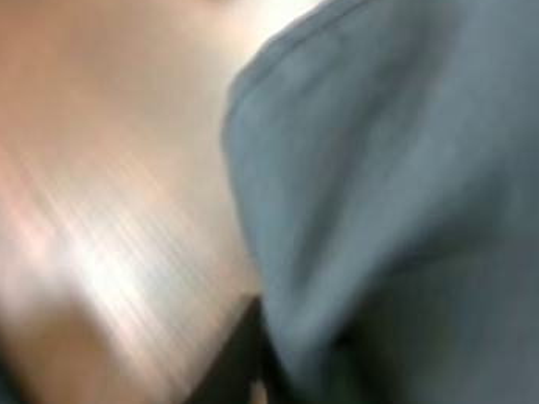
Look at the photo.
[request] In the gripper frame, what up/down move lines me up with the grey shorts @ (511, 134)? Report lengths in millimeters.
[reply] Move the gripper 75 mm down.
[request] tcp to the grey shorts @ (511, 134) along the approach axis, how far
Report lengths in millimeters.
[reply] Looks like 246 mm.
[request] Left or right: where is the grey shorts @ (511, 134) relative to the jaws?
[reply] right
